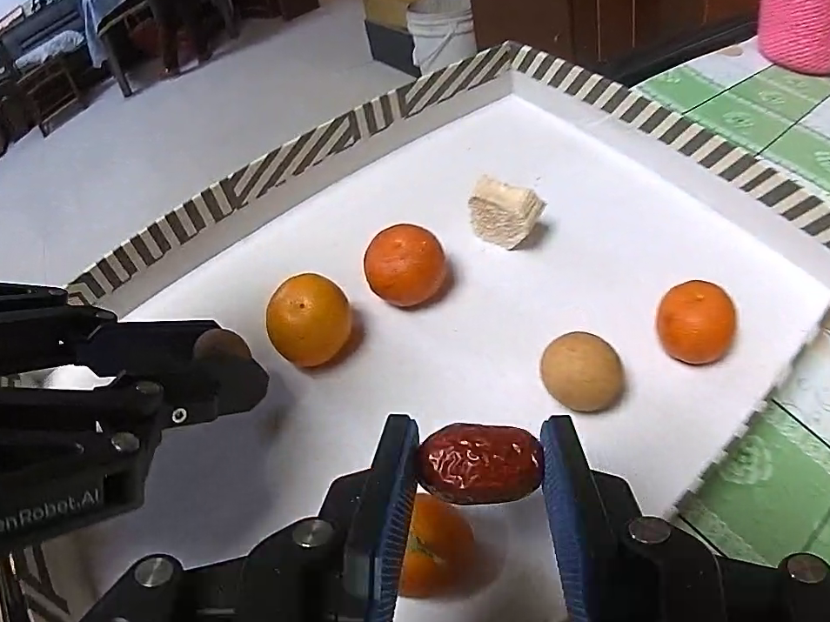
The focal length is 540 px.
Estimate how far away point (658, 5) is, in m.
1.239
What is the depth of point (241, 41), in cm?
296.7
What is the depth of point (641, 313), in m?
0.203
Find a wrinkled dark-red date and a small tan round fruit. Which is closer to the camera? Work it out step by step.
Wrinkled dark-red date: pixel (463, 462), depth ≈ 11.1 cm
Small tan round fruit: pixel (579, 368), depth ≈ 16.7 cm
Compare the depths: 11.1 < 16.7
Closer to the camera: wrinkled dark-red date
